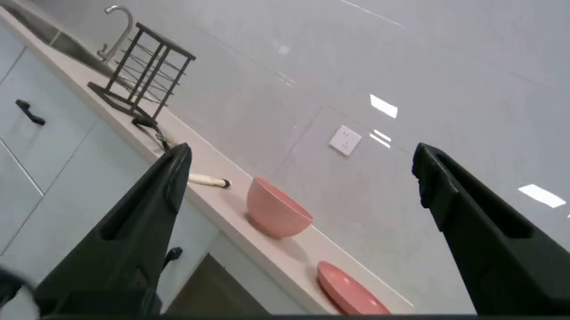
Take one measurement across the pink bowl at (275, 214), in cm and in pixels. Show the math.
Real size ~ 11.7 cm
Opposite edges: (248, 194), (299, 231)
Apparent size = sqrt((299 - 248)**2 + (231 - 194)**2) = 63 px
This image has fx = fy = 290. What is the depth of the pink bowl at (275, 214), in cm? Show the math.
Depth = focal length * real size / apparent size = 290 * 11.7 / 63 = 53.9 cm
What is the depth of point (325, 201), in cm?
101.6
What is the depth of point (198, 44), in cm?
133.1
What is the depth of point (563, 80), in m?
0.849
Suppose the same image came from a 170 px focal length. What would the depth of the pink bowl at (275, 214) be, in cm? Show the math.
Depth = focal length * real size / apparent size = 170 * 11.7 / 63 = 31.6 cm
